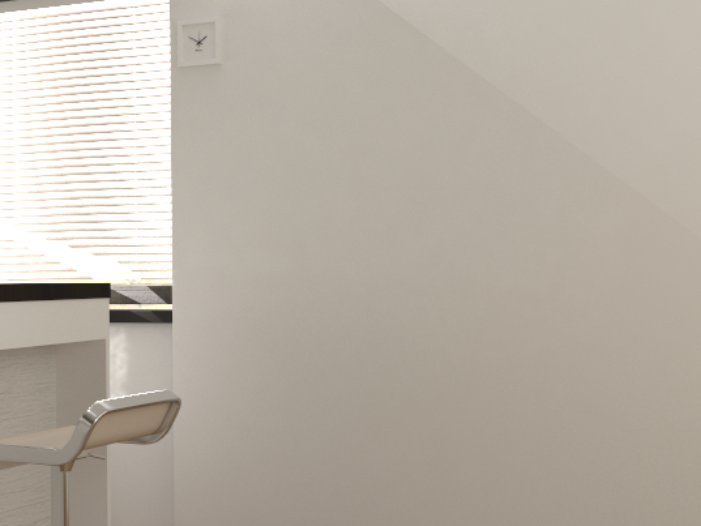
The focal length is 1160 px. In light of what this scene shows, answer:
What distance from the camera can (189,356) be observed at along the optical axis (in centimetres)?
445

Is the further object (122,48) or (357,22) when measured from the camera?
(122,48)

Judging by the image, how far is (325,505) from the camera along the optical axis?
4277mm

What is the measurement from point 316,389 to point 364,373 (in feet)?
0.64

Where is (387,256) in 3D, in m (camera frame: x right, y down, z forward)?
(0.13, -0.02, 4.22)

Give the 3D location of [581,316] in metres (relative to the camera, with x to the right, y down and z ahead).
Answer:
(0.77, 0.18, 4.01)

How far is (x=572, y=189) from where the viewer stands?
4026 mm

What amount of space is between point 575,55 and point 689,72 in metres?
0.37

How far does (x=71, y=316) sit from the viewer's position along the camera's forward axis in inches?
147

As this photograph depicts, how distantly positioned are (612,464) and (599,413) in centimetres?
17

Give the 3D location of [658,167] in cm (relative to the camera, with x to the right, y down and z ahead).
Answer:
(101, -31, 394)

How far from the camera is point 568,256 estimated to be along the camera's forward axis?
4028mm

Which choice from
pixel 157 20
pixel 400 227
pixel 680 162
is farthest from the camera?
pixel 157 20

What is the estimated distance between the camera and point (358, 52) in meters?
4.26

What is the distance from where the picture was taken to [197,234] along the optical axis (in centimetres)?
444

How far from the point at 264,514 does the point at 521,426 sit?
103 centimetres

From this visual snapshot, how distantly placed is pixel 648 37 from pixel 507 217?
29.3 inches

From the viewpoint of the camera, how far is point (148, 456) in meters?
4.63

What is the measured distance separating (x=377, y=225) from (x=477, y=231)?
1.18ft

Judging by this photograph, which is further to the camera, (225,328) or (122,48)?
(122,48)

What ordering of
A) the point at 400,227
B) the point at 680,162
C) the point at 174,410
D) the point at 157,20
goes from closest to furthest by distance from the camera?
the point at 174,410 → the point at 680,162 → the point at 400,227 → the point at 157,20

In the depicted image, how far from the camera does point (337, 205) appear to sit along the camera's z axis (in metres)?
4.28
